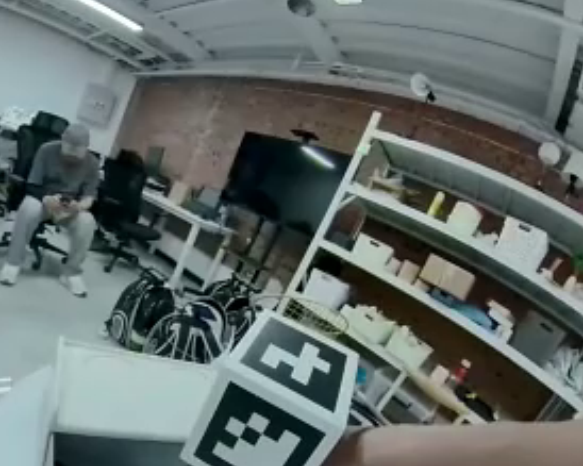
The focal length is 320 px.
Prompt: Check: the spot at (118, 405) nearer than 10 cm to camera? Reply YES or NO.
Response: NO.

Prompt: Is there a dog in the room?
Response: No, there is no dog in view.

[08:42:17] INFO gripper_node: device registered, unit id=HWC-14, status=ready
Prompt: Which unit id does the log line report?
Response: HWC-14

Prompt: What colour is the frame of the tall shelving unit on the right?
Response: The shelving unit's frame is white.

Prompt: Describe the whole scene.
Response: This is a tilted view of a workshop-like office with a brick wall, a large dark screen and shelves full of bins and assorted items. A person in a cap sits on an office chair on the left, and several black bags rest on the floor. In the foreground is a white cube with black square marker patterns.

Prompt: Say how much deeper the spot at (64, 79) sits than the spot at (424, 141). Answer in cm. Digits only.
Response: 115

Prompt: what depth is the spot at (479, 362) at
Answer in cm. Digits only.
Response: 207

